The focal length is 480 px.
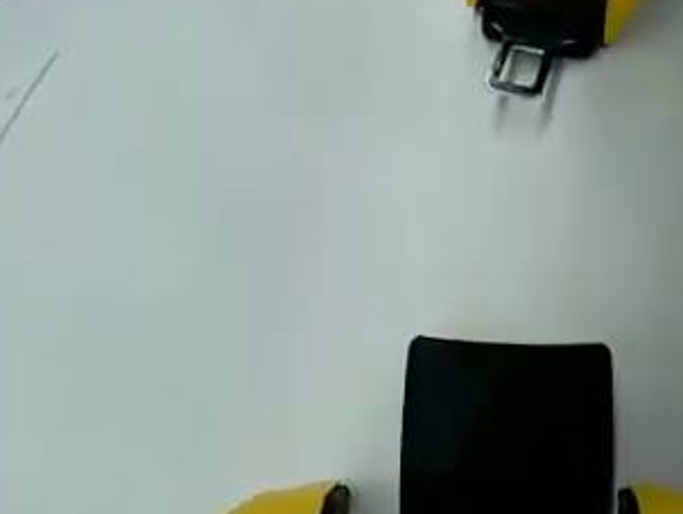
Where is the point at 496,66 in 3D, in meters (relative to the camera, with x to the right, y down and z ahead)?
(0.058, -0.076, 0.171)

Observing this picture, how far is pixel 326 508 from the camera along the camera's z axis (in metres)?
0.094

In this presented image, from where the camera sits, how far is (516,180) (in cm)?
15.1

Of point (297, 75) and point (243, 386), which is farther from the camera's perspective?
point (297, 75)

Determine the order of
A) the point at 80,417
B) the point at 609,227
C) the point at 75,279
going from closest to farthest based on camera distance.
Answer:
the point at 609,227
the point at 80,417
the point at 75,279

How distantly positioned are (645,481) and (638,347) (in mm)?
40

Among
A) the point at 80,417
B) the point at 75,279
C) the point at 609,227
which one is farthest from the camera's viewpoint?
the point at 75,279

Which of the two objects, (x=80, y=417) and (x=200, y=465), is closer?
(x=200, y=465)

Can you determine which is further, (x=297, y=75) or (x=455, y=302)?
(x=297, y=75)

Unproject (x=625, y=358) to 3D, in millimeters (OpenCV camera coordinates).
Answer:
(80, 30, 117)

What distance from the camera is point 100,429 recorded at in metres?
0.156

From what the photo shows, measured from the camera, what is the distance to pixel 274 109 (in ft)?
0.638

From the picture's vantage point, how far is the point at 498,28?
0.569ft

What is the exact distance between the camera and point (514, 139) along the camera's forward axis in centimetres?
15.8

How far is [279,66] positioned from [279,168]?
0.059 meters

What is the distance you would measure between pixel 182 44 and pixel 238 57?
5.0cm

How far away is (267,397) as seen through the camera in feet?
0.469

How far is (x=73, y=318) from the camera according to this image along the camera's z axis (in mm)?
180

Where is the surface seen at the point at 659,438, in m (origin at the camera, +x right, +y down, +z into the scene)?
(0.085, 0.052, 0.105)

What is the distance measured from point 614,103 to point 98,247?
0.220 metres

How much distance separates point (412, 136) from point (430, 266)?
52 millimetres

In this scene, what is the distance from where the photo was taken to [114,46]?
0.267 meters

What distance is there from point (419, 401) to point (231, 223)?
0.339ft
